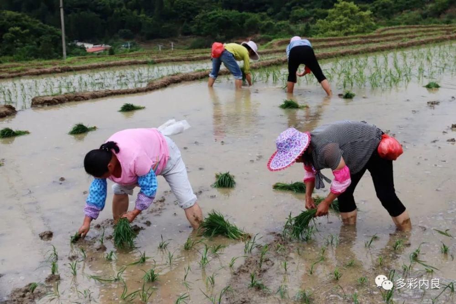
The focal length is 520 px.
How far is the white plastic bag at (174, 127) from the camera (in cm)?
398.4
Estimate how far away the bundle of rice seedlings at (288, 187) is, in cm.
457.8
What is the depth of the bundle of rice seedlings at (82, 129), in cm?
662.5
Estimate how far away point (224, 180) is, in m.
4.72
